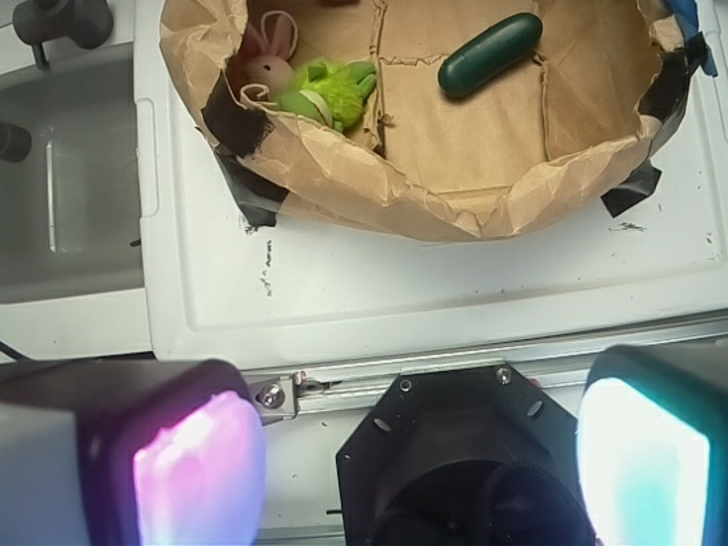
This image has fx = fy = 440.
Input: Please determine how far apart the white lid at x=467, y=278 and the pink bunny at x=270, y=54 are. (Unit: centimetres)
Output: 19.2
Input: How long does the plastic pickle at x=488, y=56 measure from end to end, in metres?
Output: 0.074
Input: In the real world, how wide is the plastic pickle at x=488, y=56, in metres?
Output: 0.028
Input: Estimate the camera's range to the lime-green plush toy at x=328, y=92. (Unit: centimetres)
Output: 25.5
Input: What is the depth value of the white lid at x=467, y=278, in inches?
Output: 10.9
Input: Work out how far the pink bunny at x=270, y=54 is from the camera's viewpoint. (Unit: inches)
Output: 11.0
